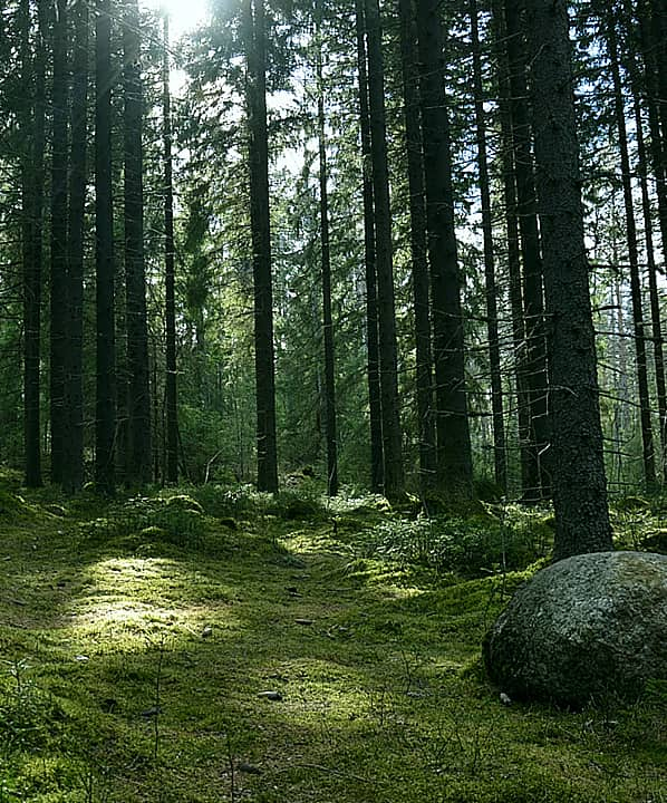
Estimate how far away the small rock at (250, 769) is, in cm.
357.7
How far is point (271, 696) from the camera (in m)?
4.629
